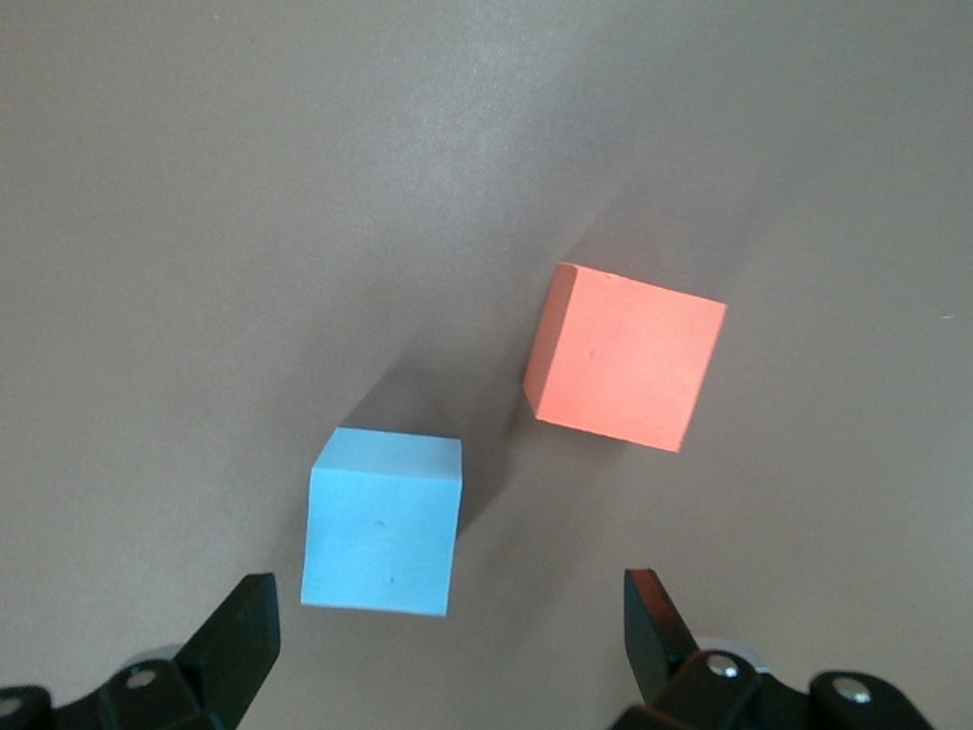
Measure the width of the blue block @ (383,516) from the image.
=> The estimated width of the blue block @ (383,516) is 5.9 centimetres.
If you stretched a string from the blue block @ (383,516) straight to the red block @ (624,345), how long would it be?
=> The straight-line distance between the blue block @ (383,516) and the red block @ (624,345) is 11.7 centimetres.
